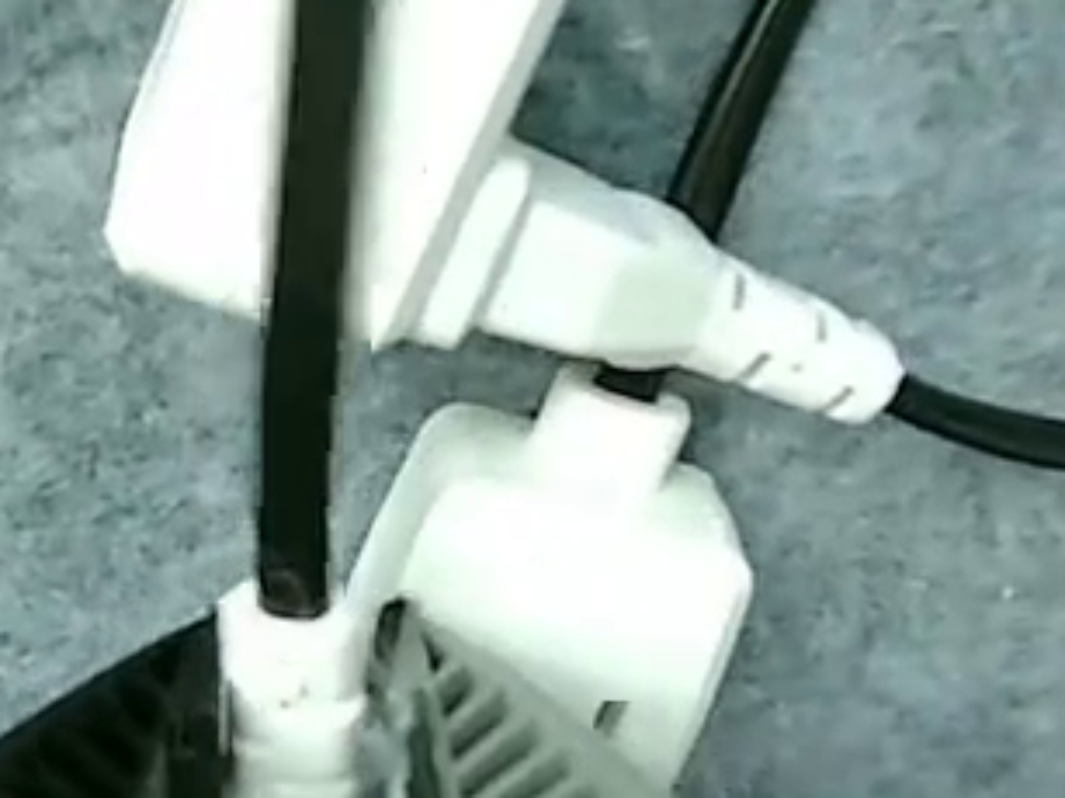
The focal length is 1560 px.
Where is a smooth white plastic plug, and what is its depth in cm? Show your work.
Pixel: (560, 539)
Opposite edges: (416, 441), (738, 632)
Apparent size = sqrt((738 - 416)**2 + (632 - 441)**2) = 374 px
Actual size ~ 3.0 cm
Depth = focal length * actual size / apparent size = 1560 * 3.0 / 374 = 12.5 cm
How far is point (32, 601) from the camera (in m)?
0.145
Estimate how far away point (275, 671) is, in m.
0.120
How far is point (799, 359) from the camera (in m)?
0.112
